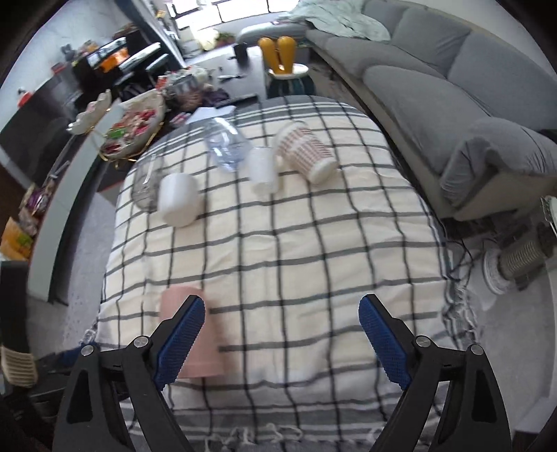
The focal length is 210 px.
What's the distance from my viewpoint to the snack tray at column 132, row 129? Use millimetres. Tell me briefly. Its depth is about 540 mm.
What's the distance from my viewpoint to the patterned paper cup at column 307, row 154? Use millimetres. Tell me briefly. Its depth is about 286 mm.
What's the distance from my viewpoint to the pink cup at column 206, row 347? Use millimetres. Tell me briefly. Its depth is about 202 mm.
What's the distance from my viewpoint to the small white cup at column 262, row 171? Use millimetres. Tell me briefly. Its depth is about 302 mm.
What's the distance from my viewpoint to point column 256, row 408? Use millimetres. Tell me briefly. Its depth is about 207 mm.
